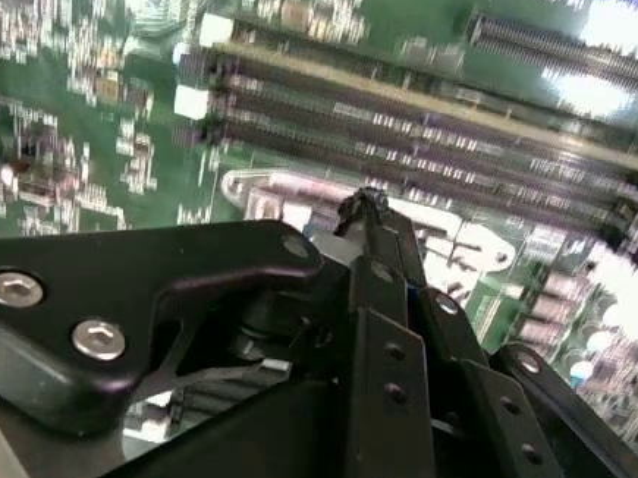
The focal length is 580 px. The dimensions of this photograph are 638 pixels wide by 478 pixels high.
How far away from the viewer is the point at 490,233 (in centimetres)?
19.8

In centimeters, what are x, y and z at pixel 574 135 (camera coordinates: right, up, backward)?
(8.0, 3.2, -18.1)

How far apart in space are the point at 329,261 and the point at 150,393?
4.6 cm

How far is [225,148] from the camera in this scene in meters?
0.194

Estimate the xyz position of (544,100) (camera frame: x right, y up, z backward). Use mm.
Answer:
(69, 42, -178)

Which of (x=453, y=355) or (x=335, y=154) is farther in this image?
(x=335, y=154)

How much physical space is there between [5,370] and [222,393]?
0.176 metres

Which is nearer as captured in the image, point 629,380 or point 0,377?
point 0,377

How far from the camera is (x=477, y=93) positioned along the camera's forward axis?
178mm

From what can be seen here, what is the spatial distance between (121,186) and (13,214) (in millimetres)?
44

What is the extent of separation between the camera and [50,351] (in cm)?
6.9

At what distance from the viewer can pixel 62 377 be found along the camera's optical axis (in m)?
0.067

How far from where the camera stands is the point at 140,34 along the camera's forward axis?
18.1 cm

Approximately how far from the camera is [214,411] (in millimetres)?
242

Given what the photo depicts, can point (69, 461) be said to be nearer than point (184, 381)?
Yes

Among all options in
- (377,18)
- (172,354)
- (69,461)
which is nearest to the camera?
(69,461)

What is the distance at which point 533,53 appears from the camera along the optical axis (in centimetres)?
16.7

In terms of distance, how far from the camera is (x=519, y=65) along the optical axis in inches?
6.86

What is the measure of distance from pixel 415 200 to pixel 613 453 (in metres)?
0.109

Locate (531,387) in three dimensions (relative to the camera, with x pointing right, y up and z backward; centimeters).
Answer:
(4.2, -3.0, -11.3)

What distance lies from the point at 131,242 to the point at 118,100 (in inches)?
4.37

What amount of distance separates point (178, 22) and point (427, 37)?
74mm

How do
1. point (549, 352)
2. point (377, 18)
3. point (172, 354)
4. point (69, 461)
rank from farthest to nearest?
point (549, 352) > point (377, 18) > point (172, 354) > point (69, 461)
